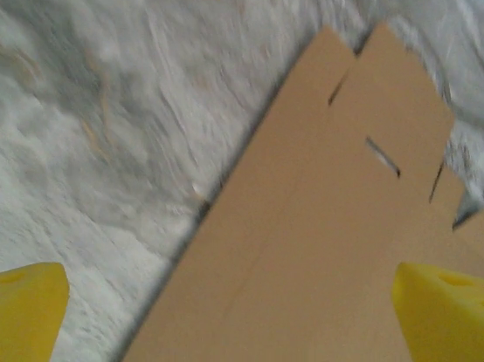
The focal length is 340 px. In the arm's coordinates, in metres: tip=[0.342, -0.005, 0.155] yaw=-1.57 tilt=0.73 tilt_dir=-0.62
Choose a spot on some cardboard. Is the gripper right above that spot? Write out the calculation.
Cardboard: pixel (283, 275)
Where the gripper would land: (127, 234)
Gap right in the picture: about 0.120 m
Gap up in the picture: about -0.036 m
Picture right, in the arm's axes = (cos(yaw), sin(yaw)) = (cos(-1.57), sin(-1.57)) = (0.001, -1.000)
Picture up, in the arm's axes = (-sin(yaw), cos(yaw)) = (1.000, 0.001)
Move = gap right * picture right + gap up * picture up = 0.120 * (0.001, -1.000) + (-0.036) * (1.000, 0.001) = (-0.036, -0.120) m
New position = tip + move = (0.342, -0.005) + (-0.036, -0.120) = (0.306, -0.125) m
Distance to move = sqrt((-0.036)^2 + (-0.120)^2) = 0.125 m
Lined up (within 0.02 m)? 0.125 >= 0.02, so no
